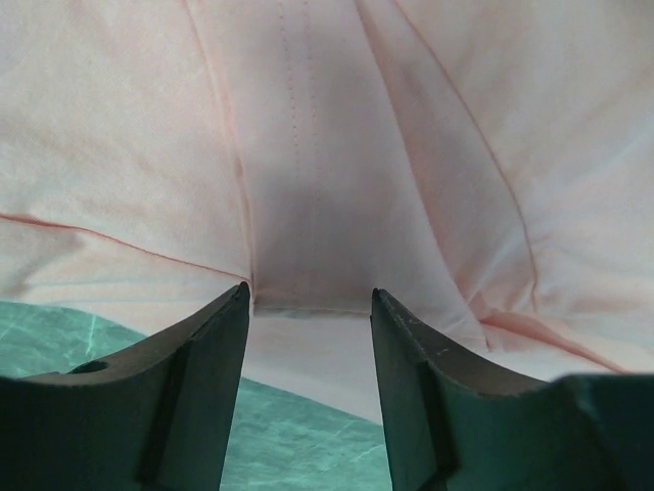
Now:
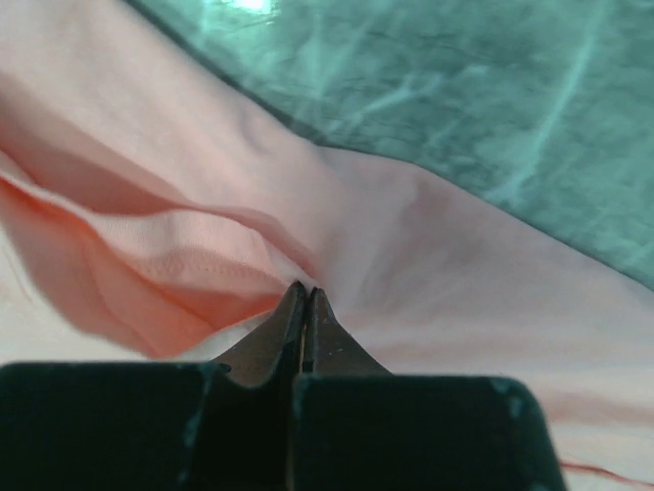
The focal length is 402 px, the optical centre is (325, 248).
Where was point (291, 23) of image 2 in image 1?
out of view
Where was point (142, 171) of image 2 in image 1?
out of view
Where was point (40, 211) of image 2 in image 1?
out of view
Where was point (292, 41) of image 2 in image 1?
out of view
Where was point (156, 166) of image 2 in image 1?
out of view
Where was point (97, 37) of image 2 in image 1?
out of view
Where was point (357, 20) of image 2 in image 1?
out of view
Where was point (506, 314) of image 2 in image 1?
out of view
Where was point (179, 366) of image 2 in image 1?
on the gripper
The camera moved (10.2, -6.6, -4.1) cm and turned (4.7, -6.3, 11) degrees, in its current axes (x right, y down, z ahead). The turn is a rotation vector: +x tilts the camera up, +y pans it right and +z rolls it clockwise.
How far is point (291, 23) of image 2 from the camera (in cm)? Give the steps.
In image 1: out of view, so can't triangulate
Depth by eye ≈ 12.5 cm
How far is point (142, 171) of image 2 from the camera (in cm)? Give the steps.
In image 1: out of view, so can't triangulate
Depth by eye ≈ 14.2 cm
